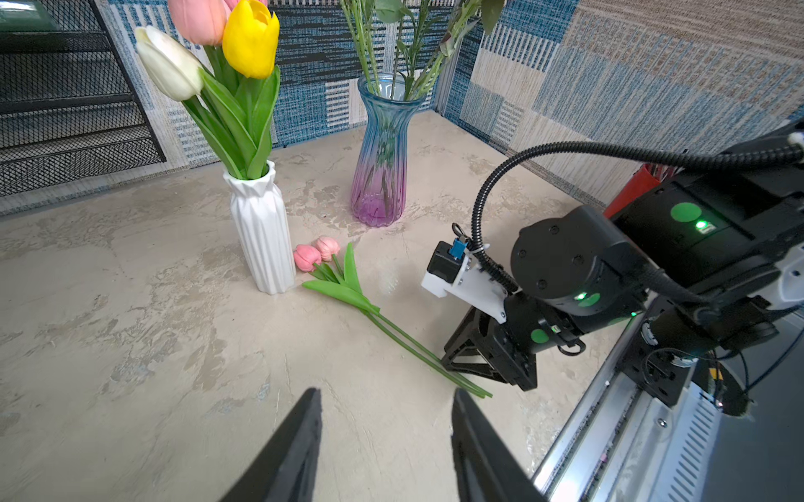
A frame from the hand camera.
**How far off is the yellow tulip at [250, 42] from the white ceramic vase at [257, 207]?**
16.4 cm

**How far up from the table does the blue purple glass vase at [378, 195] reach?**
21.7 cm

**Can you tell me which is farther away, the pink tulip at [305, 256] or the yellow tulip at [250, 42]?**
the pink tulip

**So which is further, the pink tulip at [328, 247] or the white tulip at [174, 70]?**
the pink tulip

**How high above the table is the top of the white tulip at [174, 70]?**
30.2 cm

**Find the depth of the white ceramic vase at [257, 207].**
30.5 cm

